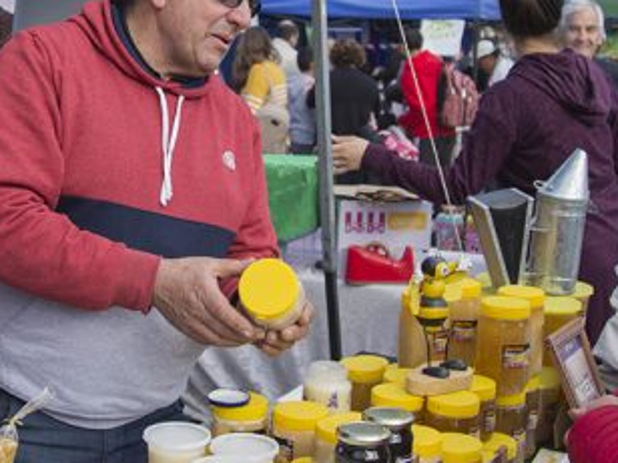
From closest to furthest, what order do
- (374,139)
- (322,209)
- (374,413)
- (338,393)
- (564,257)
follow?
(374,413)
(338,393)
(564,257)
(322,209)
(374,139)

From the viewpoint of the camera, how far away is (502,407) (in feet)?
7.53

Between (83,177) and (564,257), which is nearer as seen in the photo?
(83,177)

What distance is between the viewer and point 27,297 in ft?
6.66

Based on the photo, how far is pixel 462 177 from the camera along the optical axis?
135 inches

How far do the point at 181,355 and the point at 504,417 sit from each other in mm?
700

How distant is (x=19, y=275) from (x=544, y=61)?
2105 millimetres

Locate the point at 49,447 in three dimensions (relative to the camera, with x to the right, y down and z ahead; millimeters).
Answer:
(-533, 447, 2090)

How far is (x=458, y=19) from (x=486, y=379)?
1178 centimetres

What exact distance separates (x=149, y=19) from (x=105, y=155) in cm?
32

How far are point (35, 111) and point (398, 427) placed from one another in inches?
35.2

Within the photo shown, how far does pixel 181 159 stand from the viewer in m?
2.13

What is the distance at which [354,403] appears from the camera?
7.32ft

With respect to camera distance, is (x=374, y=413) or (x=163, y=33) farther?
(x=163, y=33)

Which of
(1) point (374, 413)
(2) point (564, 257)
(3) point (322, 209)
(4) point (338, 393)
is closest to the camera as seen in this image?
(1) point (374, 413)

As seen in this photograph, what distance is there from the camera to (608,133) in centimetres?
362

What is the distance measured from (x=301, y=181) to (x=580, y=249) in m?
1.23

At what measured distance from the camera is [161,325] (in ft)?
7.02

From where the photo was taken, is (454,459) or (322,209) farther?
(322,209)

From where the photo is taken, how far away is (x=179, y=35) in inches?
82.7

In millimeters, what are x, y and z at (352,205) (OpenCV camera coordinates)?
(158, -100, 3997)

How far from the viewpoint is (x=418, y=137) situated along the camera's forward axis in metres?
10.8

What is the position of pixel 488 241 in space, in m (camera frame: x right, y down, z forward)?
(0.47, 0.03, 2.87)
